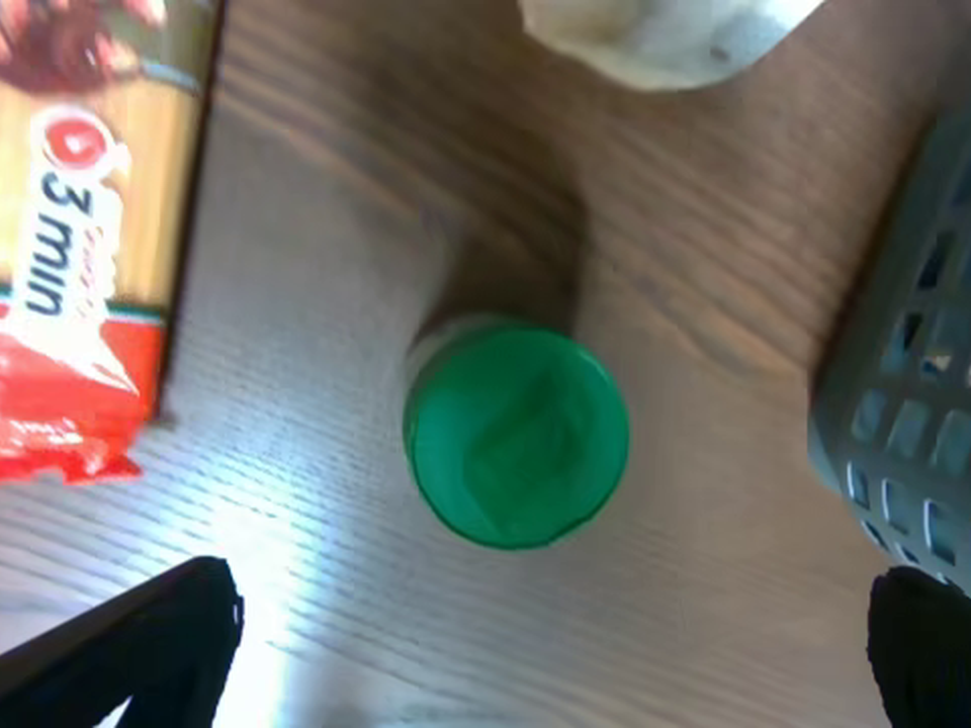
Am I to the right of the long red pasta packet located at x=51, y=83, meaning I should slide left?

yep

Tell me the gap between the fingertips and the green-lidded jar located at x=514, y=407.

9.6 centimetres

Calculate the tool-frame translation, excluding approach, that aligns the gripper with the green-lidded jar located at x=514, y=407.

1.0 centimetres to the left and 2.1 centimetres down

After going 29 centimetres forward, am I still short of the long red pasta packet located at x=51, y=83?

nope

